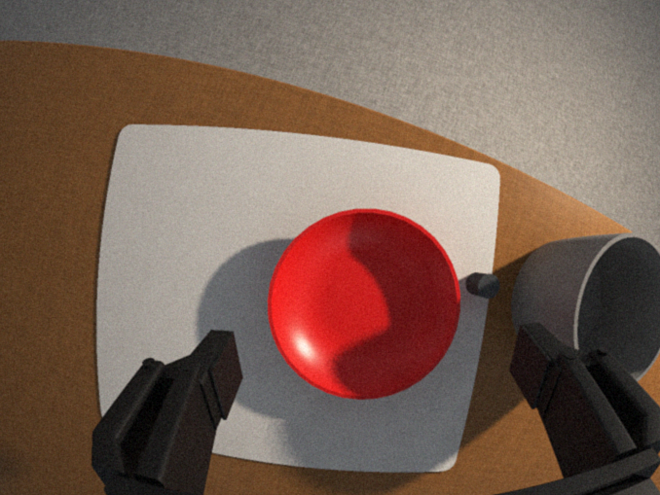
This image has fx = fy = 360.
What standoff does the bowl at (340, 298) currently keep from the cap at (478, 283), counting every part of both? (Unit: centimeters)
1.6
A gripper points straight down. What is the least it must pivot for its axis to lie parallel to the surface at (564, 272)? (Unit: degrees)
1
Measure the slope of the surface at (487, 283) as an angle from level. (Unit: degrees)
0
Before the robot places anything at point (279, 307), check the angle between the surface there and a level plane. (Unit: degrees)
51
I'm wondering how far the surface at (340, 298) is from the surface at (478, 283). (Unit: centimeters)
10.5
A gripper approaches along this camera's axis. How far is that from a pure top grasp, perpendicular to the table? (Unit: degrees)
1
